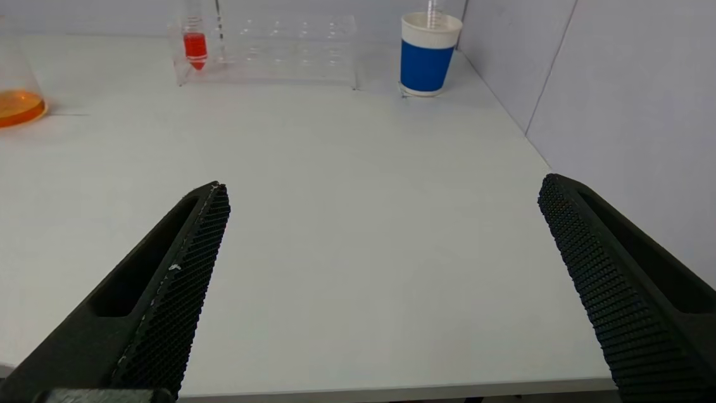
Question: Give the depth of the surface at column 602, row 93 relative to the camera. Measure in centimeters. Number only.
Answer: 36.8

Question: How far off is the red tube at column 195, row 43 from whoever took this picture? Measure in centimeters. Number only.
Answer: 52.6

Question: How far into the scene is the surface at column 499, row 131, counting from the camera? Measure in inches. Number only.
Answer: 19.9

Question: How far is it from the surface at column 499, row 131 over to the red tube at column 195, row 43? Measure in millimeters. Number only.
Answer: 397

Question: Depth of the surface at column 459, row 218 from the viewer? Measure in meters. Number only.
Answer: 0.373

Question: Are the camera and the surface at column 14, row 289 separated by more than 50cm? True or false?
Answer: False

